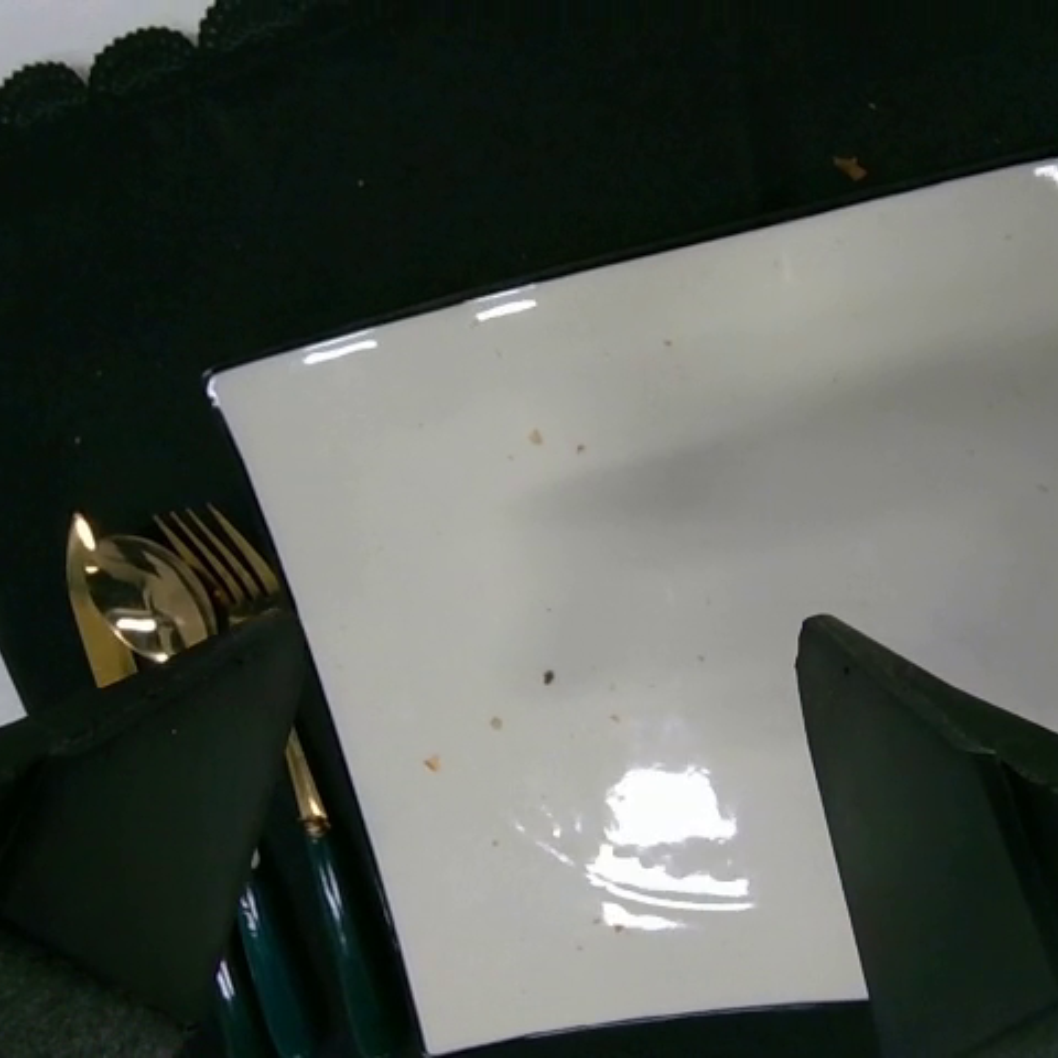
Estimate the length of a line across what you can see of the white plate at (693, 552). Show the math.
Actual span: about 21.0 cm
Edge pixels: (641, 259), (823, 1002)
Apparent span = sqrt((823 - 641)^2 + (1002 - 259)^2) = 765 px
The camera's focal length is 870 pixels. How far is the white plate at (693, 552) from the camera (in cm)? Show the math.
Distance from the camera = focal length * actual span / apparent span = 870 * 21.0 / 765 = 23.9 cm
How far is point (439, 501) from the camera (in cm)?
23.0
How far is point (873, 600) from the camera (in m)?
0.219
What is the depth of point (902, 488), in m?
0.210
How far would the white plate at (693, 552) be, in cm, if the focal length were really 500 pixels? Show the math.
Distance from the camera = focal length * actual span / apparent span = 500 * 21.0 / 765 = 13.7 cm
